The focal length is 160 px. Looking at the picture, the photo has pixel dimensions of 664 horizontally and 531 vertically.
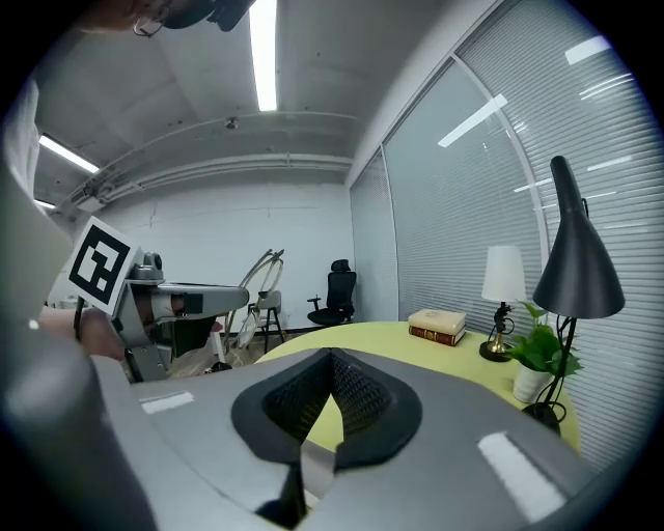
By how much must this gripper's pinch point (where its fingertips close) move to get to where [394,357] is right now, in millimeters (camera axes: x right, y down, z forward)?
(234, 279, 393)

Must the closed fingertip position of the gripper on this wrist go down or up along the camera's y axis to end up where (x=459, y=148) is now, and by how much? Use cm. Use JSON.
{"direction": "up", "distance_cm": 74.5}

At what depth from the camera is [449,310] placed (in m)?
0.834

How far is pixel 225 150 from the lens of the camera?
2.086 m

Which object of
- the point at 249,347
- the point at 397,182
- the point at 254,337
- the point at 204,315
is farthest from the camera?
the point at 254,337

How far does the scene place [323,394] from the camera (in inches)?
3.40

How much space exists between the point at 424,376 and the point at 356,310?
2598 millimetres

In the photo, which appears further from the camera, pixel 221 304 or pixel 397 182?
pixel 397 182

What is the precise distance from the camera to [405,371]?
69 millimetres

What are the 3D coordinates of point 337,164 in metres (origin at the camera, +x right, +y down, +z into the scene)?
(0.092, -1.684, 2.331)

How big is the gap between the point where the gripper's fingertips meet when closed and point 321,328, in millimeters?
2567

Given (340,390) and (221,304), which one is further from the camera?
(221,304)

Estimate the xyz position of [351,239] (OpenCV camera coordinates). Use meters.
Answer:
(0.321, -0.452, 2.601)

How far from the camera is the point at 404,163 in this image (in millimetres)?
1160

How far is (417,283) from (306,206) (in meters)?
2.123

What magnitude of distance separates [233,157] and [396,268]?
2.692 meters

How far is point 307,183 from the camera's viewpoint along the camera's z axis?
258.5cm

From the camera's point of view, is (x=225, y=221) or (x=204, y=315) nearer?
(x=204, y=315)

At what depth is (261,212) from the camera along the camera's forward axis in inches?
95.29

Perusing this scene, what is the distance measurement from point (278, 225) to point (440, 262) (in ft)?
7.554

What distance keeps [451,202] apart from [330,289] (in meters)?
1.923

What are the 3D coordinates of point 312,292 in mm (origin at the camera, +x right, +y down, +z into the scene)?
(-309, 435, 2471)

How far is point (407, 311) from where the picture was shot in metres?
1.262

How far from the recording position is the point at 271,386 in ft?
0.181

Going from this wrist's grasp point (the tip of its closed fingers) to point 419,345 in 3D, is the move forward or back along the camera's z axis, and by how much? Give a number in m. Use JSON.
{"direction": "forward", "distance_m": 0.447}

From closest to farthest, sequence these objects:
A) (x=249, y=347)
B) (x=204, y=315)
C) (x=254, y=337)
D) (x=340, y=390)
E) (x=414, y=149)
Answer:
(x=340, y=390) < (x=204, y=315) < (x=414, y=149) < (x=249, y=347) < (x=254, y=337)

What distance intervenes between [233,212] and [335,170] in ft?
6.144
